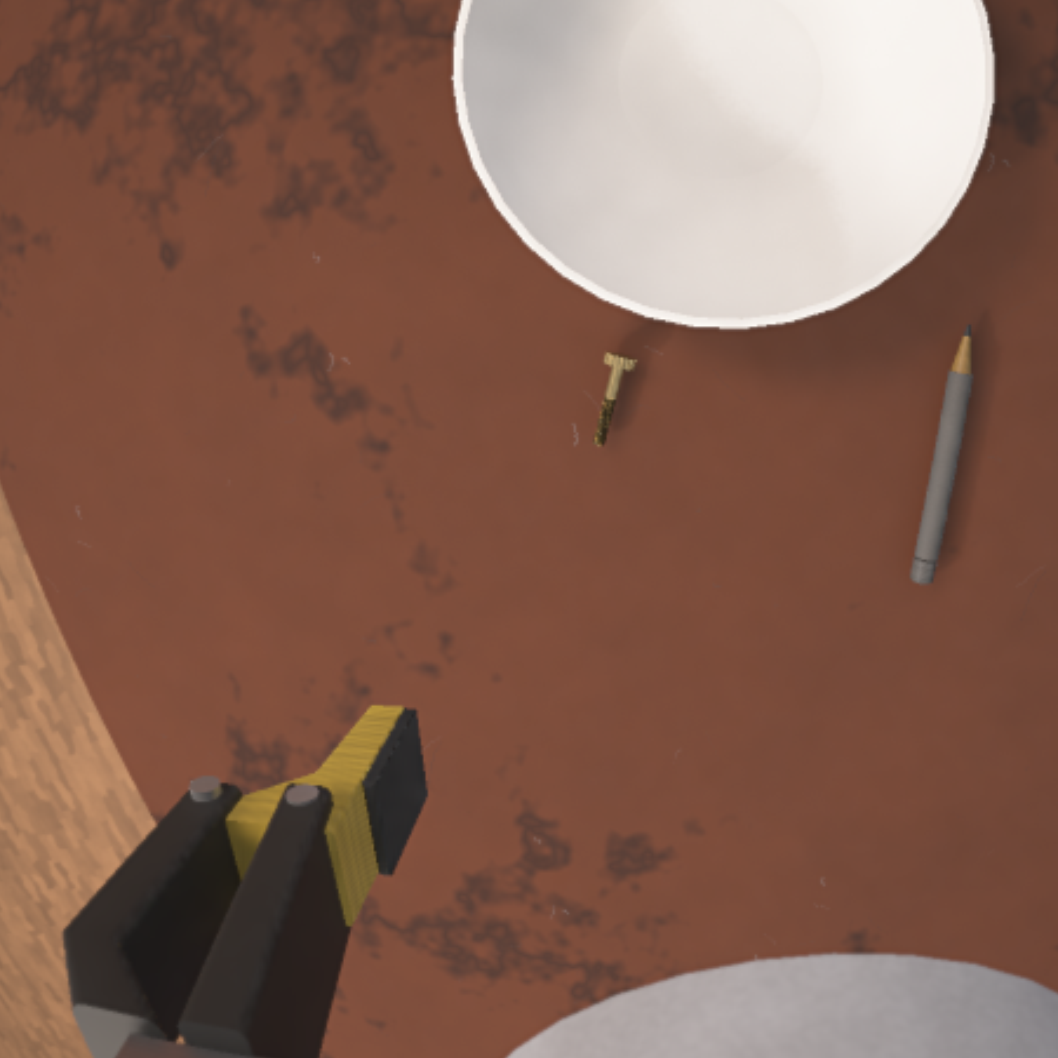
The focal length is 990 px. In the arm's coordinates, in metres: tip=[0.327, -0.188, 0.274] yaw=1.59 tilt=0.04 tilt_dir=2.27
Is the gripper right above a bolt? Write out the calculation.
Bolt: pixel (612, 391)
Going straight down, the gripper lands at: (706, 454)
Gap right in the image ≈ -0.035 m
Gap up in the image ≈ 0.027 m
Image right, in the arm's axes = (cos(yaw), sin(yaw)) = (cos(1.59), sin(1.59)) = (-0.019, 1.000)
Image up, in the arm's axes = (-sin(yaw), cos(yaw)) = (-1.000, -0.019)
Move = gap right · image right + gap up · image up = -0.035 · (-0.019, 1.000) + 0.027 · (-1.000, -0.019) = (-0.026, -0.036) m
Goal = tip + move = (0.327, -0.188) + (-0.026, -0.036) = (0.301, -0.224) m
Distance to move = √((-0.026)² + (-0.036)²) = 0.044 m
Lined up (within 0.02 m)? 0.044 ≥ 0.02, so no
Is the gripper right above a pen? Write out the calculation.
Pen: pixel (943, 464)
Going straight down, the gripper lands at: (706, 454)
Gap right in the image ≈ 0.092 m
Gap up in the image ≈ -0.003 m
Image right, in the arm's axes = (cos(yaw), sin(yaw)) = (cos(1.59), sin(1.59)) = (-0.019, 1.000)
Image up, in the arm's axes = (-sin(yaw), cos(yaw)) = (-1.000, -0.019)
Move = gap right · image right + gap up · image up = 0.092 · (-0.019, 1.000) + (-0.003) · (-1.000, -0.019) = (0.001, 0.092) m
Goal = tip + move = (0.327, -0.188) + (0.001, 0.092) = (0.328, -0.096) m
Distance to move = √(0.001² + 0.092²) = 0.092 m
Lined up (within 0.02 m)? 0.092 ≥ 0.02, so no
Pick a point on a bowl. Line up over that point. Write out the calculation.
Bowl: pixel (725, 118)
Going straight down, the gripper lands at: (706, 454)
Gap right in the image ≈ 0.007 m
Gap up in the image ≈ 0.128 m
Image right, in the arm's axes = (cos(yaw), sin(yaw)) = (cos(1.59), sin(1.59)) = (-0.019, 1.000)
Image up, in the arm's axes = (-sin(yaw), cos(yaw)) = (-1.000, -0.019)
Move = gap right · image right + gap up · image up = 0.007 · (-0.019, 1.000) + 0.128 · (-1.000, -0.019) = (-0.128, 0.005) m
Goal = tip + move = (0.327, -0.188) + (-0.128, 0.005) = (0.199, -0.183) m
Distance to move = √((-0.128)² + 0.005²) = 0.128 m
Lined up before the move (within 0.02 m)? 0.128 ≥ 0.02, so no
